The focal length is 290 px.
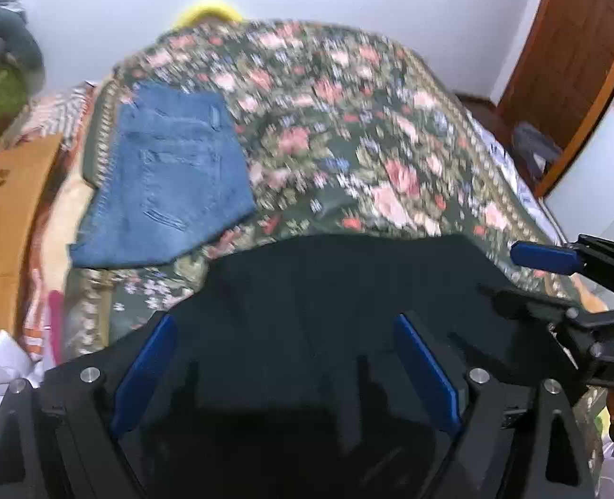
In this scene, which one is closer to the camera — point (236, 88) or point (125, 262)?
point (125, 262)

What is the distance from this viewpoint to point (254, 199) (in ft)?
1.129

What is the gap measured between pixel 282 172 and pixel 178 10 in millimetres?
1213

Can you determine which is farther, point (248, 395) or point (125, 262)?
point (125, 262)

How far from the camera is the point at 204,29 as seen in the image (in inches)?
20.44

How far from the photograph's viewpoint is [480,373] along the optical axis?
0.072m

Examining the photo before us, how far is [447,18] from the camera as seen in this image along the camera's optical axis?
118.9 cm

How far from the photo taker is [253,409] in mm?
145

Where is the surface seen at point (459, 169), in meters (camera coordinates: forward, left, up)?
(0.431, -0.259, 0.130)

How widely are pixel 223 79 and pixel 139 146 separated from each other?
0.231 meters

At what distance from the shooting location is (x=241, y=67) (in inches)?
19.45

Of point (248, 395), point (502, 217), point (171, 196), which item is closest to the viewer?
point (248, 395)

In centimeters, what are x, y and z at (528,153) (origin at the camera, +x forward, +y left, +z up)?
(136.8, -141.6, 57.4)

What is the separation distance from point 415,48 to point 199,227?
5.738 ft

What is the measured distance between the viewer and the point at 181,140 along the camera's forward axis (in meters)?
0.396

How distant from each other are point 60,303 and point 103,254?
0.268 ft

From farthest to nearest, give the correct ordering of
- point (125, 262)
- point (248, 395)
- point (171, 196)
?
1. point (171, 196)
2. point (125, 262)
3. point (248, 395)

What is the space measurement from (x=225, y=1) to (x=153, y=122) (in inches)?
41.42

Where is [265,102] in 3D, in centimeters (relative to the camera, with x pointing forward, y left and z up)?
(49.6, 7.4, 27.7)

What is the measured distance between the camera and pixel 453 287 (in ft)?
0.709

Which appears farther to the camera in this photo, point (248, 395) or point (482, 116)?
point (482, 116)

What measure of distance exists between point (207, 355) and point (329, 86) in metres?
0.501

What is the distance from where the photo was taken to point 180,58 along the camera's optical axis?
462 mm
